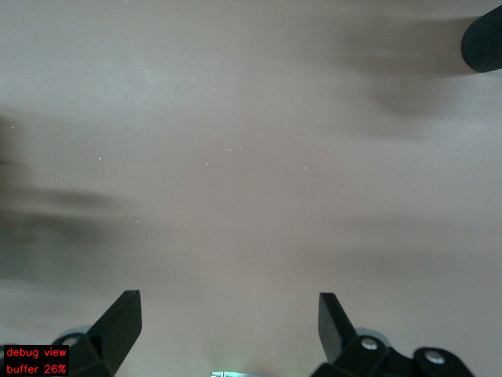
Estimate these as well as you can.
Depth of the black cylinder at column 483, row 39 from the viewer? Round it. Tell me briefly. Roughly 0.47 meters.
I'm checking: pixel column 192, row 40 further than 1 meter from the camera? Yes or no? No.
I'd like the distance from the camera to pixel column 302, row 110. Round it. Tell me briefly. 0.58 meters.
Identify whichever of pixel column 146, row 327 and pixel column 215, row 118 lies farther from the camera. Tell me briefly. Pixel column 146, row 327 lies farther out.
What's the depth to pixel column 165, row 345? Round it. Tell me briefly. Estimated at 0.69 meters.
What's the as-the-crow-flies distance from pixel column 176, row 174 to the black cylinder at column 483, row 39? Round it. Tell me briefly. approx 0.57 meters
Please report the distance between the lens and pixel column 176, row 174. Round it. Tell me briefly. 0.61 meters.
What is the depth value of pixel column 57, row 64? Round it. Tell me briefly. Looks like 0.59 meters.
